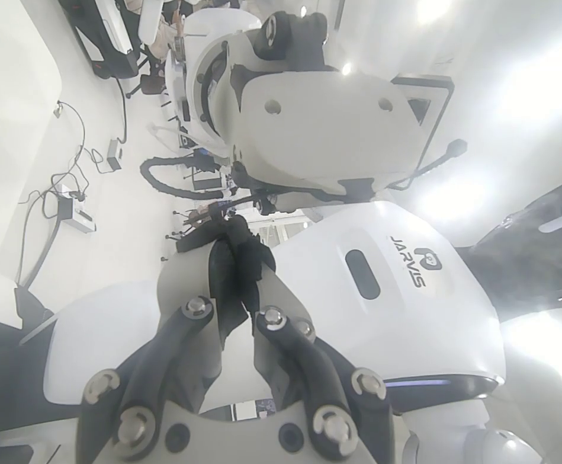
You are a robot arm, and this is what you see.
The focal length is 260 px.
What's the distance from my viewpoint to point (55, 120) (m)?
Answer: 1.466 m
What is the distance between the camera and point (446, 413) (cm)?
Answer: 33.6 cm
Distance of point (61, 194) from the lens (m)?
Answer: 1.368 m
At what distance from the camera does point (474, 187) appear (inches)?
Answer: 155.1 in
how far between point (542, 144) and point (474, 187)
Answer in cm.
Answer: 74.9 cm
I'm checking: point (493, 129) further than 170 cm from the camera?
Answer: Yes
